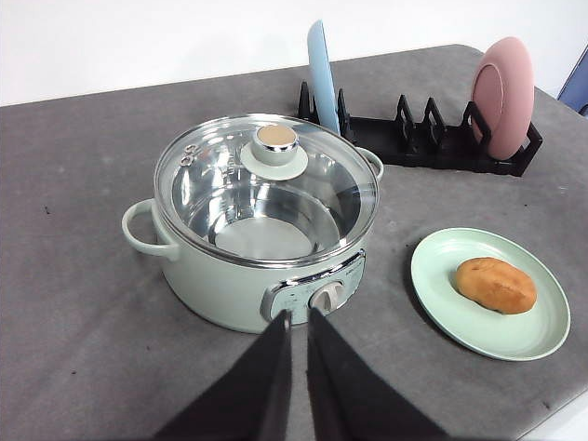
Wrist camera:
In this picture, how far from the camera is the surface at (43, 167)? The camera is separated from the surface at (43, 167) by 64.5 cm.
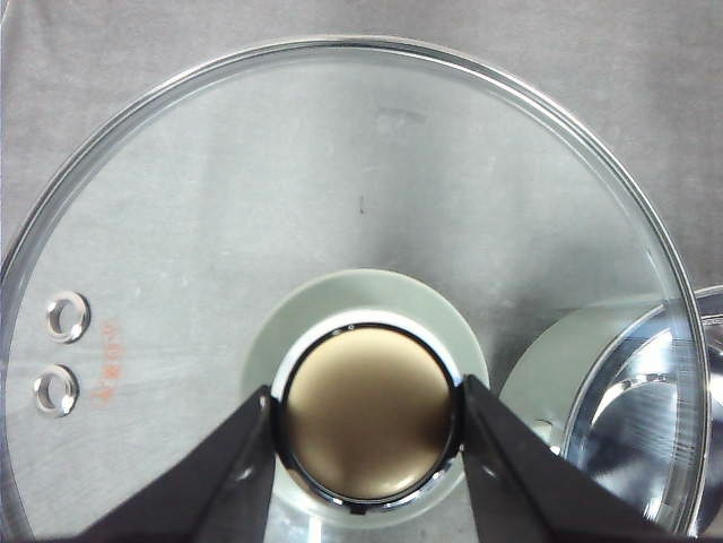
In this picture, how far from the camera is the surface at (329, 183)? The camera is separated from the surface at (329, 183) by 44.1 cm.
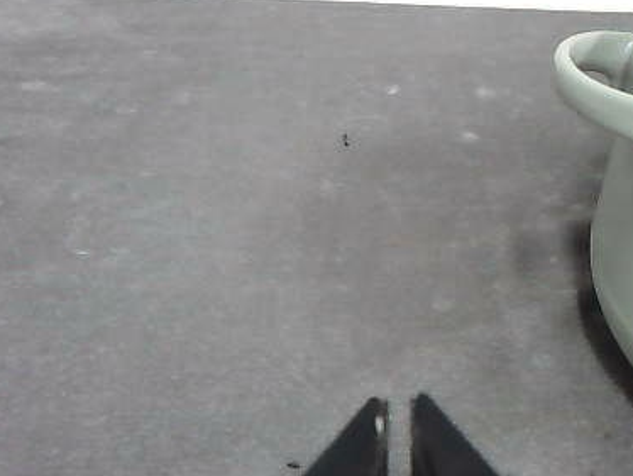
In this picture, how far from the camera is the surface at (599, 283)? The camera is separated from the surface at (599, 283) by 28.6 cm.
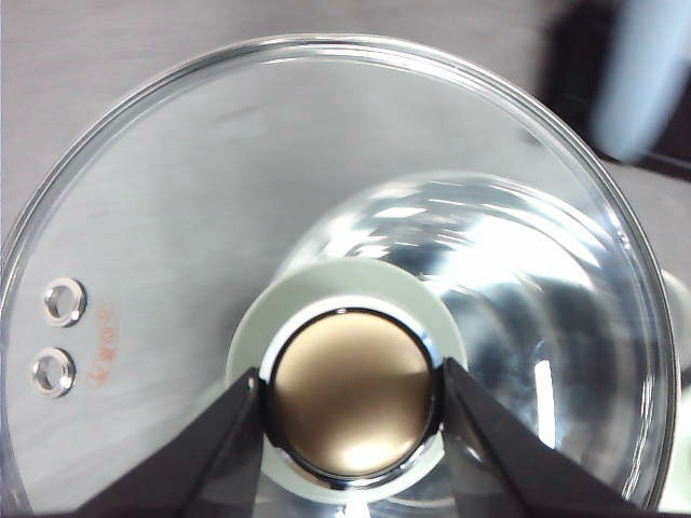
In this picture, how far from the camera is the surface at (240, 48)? The camera is separated from the surface at (240, 48) by 17.1 cm.
